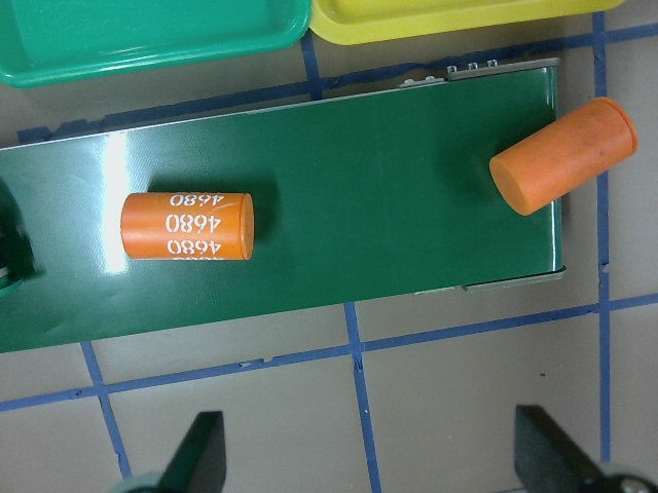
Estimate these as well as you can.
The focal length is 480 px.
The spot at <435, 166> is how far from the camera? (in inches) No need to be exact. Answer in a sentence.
The camera sees the spot at <435, 166> at a depth of 13in.
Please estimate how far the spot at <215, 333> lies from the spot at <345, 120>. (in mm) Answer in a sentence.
The vector from the spot at <215, 333> to the spot at <345, 120> has a length of 234mm.
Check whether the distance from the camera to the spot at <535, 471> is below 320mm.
Yep
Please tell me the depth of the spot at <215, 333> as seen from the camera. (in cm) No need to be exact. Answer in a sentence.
The camera is separated from the spot at <215, 333> by 44cm.
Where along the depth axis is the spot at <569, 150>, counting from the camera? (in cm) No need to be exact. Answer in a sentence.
Seen from the camera, the spot at <569, 150> lies at a depth of 32cm.
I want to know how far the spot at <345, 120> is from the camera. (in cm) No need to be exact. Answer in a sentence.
The distance from the camera to the spot at <345, 120> is 33cm.
